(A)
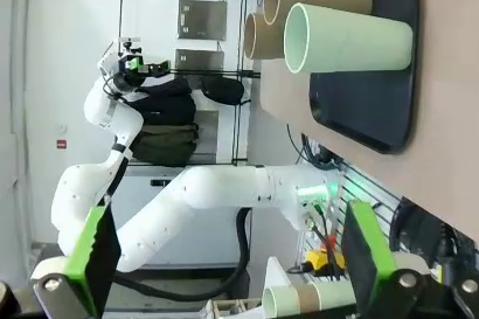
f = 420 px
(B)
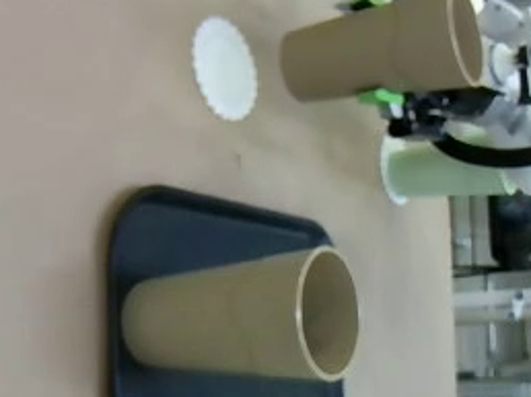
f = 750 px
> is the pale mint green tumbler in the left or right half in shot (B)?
Right.
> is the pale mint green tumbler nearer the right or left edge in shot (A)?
Right.
